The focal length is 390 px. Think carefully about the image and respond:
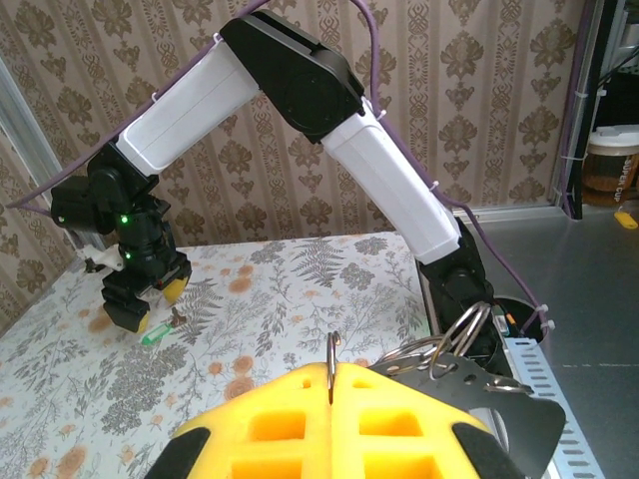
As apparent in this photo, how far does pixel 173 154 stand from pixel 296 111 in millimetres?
148

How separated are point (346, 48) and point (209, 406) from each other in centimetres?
57.8

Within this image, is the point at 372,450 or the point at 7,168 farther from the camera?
the point at 7,168

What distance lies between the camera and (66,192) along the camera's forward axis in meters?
0.466

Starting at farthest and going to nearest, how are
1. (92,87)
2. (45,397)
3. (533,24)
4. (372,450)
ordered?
(92,87), (533,24), (45,397), (372,450)

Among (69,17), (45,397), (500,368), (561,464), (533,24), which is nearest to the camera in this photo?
(561,464)

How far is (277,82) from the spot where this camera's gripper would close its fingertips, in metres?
0.311

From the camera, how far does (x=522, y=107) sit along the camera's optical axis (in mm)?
670

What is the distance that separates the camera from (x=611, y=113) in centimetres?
66.7

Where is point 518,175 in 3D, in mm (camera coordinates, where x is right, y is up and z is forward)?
(375, 125, 740)

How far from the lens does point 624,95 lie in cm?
65.1

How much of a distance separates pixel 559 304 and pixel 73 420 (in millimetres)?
676

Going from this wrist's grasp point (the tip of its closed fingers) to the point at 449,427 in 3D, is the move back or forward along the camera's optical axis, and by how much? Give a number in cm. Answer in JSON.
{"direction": "back", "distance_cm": 3.1}

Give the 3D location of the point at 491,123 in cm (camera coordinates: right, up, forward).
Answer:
(30.1, 20.9, 68.9)

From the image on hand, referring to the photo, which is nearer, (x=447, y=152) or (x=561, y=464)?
(x=561, y=464)

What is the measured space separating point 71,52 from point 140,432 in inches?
25.04

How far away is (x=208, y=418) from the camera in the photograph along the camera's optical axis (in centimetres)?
6.7

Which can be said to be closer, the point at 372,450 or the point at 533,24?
the point at 372,450

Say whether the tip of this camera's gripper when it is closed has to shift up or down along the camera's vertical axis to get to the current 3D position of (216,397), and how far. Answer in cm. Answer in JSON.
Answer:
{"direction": "down", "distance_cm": 16.9}

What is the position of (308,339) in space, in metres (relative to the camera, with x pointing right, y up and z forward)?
(-0.021, -0.143, 0.559)

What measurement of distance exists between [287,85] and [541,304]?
448 millimetres

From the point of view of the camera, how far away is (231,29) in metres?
0.327

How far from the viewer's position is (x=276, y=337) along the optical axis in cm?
57.1

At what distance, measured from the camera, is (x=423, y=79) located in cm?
65.7

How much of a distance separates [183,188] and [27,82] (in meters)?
0.326

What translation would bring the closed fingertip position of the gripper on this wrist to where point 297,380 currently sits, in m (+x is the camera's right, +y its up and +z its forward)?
(-0.007, 0.005, -0.012)

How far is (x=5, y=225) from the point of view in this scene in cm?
71.7
